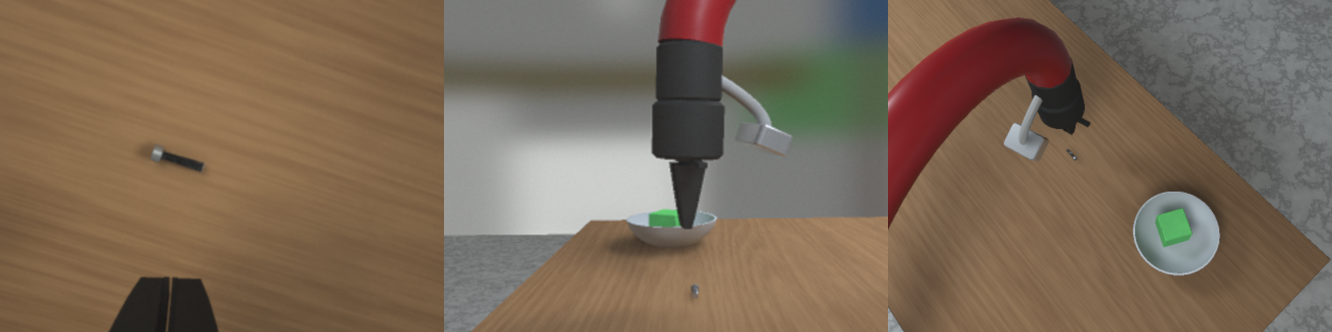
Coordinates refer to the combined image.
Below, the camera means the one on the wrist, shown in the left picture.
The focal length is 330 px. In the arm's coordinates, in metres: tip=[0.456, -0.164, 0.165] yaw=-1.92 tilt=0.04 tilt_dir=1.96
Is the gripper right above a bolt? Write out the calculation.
Bolt: pixel (176, 157)
Going straight down, the gripper lands at: (185, 174)
Error right in the picture ≈ -0.004 m
Error up in the picture ≈ 0.012 m
Picture right, in the arm's axes = (cos(yaw), sin(yaw)) = (cos(-1.92), sin(-1.92)) = (-0.342, -0.940)
Picture up, in the arm's axes = (-sin(yaw), cos(yaw)) = (0.940, -0.342)
Move = error right × picture right + error up × picture up = -0.004 × (-0.342, -0.940) + 0.012 × (0.940, -0.342) = (0.013, 0.000) m
New position = tip + move = (0.456, -0.164) + (0.013, 0.000) = (0.469, -0.164) m
Distance to move = √(0.013² + 0.000²) = 0.013 m
Lined up (within 0.02 m)? 0.013 < 0.02, so yes
